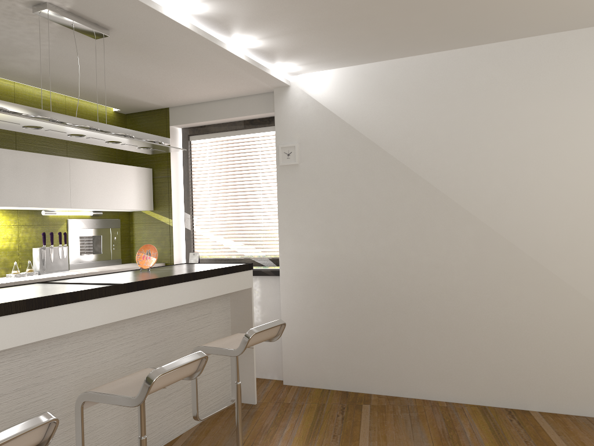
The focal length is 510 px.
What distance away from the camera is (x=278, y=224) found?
4.98m

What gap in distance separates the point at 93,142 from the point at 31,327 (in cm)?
136

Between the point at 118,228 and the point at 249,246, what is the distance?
1388 millimetres

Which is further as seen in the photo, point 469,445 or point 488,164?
point 488,164

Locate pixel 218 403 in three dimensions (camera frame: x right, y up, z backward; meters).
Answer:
(-0.61, -1.41, -4.02)

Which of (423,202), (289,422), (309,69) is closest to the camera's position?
(289,422)

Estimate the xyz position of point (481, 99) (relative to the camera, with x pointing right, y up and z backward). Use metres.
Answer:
(1.41, 0.95, -3.93)

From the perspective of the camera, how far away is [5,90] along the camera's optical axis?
4199 millimetres

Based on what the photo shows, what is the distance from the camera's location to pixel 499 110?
3874mm

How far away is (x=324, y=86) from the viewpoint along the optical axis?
175 inches

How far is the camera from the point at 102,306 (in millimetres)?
2683

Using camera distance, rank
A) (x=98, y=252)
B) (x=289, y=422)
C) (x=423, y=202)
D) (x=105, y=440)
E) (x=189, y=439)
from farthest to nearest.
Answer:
1. (x=98, y=252)
2. (x=423, y=202)
3. (x=289, y=422)
4. (x=189, y=439)
5. (x=105, y=440)

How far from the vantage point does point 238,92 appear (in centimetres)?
474

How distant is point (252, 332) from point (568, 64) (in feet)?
9.59

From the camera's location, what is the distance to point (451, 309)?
13.2 ft

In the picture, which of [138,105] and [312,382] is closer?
[312,382]

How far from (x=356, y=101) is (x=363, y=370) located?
2264 mm

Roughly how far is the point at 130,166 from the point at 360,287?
2.52 metres

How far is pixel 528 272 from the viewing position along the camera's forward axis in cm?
380

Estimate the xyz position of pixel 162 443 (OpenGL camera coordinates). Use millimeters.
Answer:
(-888, -1452, -3385)

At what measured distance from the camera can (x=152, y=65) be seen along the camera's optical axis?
3.88m

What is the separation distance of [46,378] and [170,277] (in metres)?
0.88

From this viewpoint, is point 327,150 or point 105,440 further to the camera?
point 327,150
